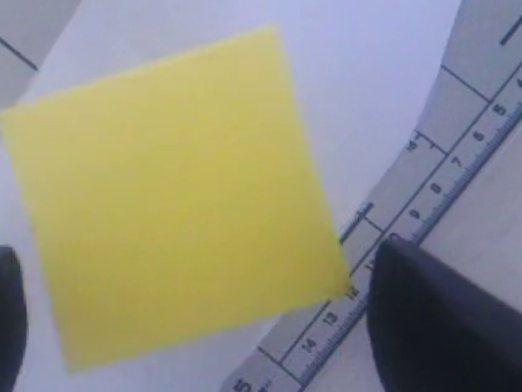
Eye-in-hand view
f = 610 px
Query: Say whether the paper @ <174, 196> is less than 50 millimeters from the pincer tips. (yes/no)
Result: Yes
